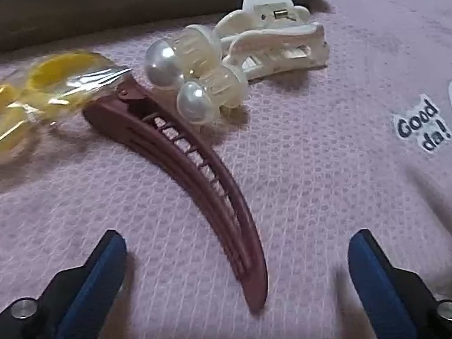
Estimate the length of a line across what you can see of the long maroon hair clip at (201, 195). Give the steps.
Actual size ≈ 8.8 cm
Edge pixels: (111, 90), (266, 271)
Size in pixels = √((266 - 111)² + (271 - 90)²) = 238 px
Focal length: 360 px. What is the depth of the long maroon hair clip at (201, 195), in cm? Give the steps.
Depth = focal length · actual size / size in pixels = 360 · 8.8 / 238 = 13.3 cm
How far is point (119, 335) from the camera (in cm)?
11.1
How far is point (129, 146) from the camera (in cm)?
14.7
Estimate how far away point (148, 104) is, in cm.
13.4
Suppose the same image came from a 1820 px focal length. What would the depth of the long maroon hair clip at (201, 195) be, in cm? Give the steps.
Depth = focal length · actual size / size in pixels = 1820 · 8.8 / 238 = 67.3 cm
